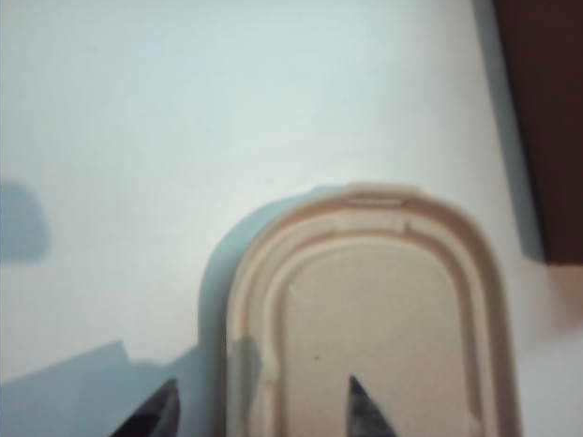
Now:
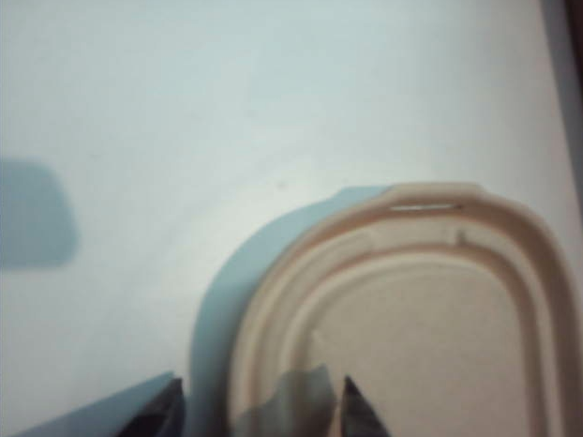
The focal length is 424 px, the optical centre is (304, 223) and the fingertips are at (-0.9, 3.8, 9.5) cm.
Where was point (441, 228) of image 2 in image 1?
[391, 218]
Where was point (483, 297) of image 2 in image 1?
[426, 275]
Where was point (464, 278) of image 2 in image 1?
[411, 259]
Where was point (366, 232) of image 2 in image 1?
[331, 217]
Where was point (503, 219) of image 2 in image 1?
[441, 215]
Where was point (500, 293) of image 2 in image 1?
[441, 272]
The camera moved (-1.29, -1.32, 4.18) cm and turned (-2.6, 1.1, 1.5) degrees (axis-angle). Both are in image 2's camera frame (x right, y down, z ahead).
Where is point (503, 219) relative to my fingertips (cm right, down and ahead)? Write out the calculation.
In image 1: (441, 215)
Lens distortion: small
Corrected for the turn = (441, 215) rotated by (2.6, -1.1, -1.5) degrees = (432, 192)
Shift in x = 432 − 503 = -71 px
Pixels from centre = 432 − 304 = 128 px
Depth = (focal length × move right − pixels from centre × move ahead) ÷ shift = (424 × (-1.29) − 128 × 4.18) ÷ (-71) = (-546.96 − 535.04) ÷ (-71) = -1082 ÷ (-71) = 15.2 cm
Right of the camera = (x − centre x) × depth ÷ focal length = (503 − 304) × 15.2 ÷ 424 = 7.1 cm
Down from the camera = (y − centre y) × depth ÷ focal length = (219 − 223) × 15.2 ÷ 424 = -0.1 cm
Offset = (right, down, depth) − fingertips = (7.1, -0.1, 15.2) − (-0.9, 3.8, 9.5) = (8.0, -3.9, 5.7) cm
Would the fingertips close on that exact spot? no
